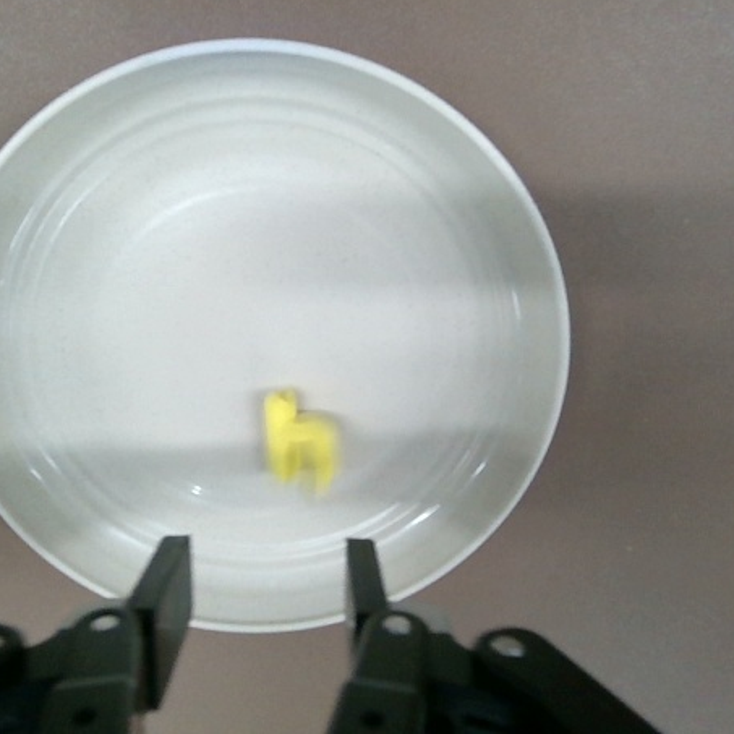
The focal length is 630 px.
the beige plate at pixel (114, 214) distance from lens: 19.5 cm
horizontal and vertical TCP correction for the beige plate at pixel (114, 214): 5.0 cm left, then 9.7 cm up
